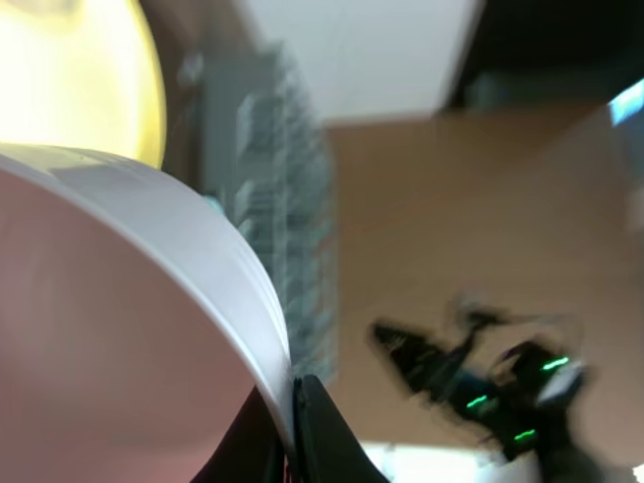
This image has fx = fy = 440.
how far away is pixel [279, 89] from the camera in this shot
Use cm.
Somewhere near 46.4 centimetres.
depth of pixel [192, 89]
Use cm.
Close to 45.6 centimetres.
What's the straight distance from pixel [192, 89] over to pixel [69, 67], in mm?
192 millimetres or so.
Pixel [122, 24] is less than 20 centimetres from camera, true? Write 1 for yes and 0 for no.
0
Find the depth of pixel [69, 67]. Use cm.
Approximately 27.2 centimetres.
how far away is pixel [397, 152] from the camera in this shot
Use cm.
It's roughly 110.6 centimetres from the lens.
